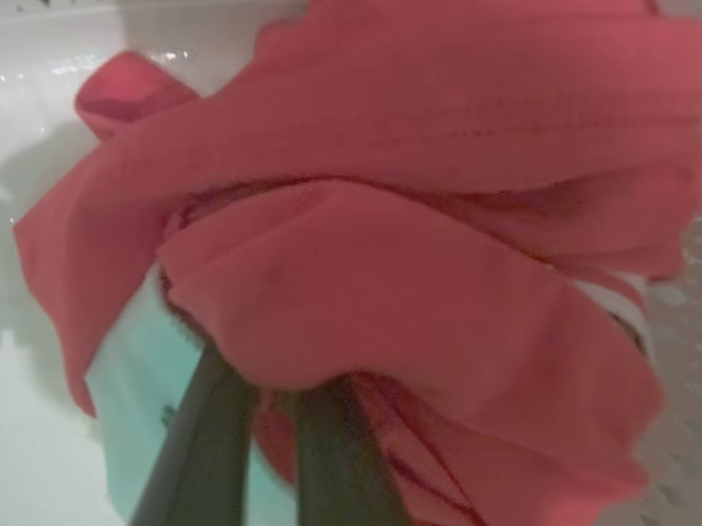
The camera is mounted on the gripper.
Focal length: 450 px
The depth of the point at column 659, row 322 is 0.227m.
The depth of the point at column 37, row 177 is 0.122m.
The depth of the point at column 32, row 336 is 0.137m.
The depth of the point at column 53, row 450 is 0.151m.
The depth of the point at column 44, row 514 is 0.158m.
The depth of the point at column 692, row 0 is 0.175m.
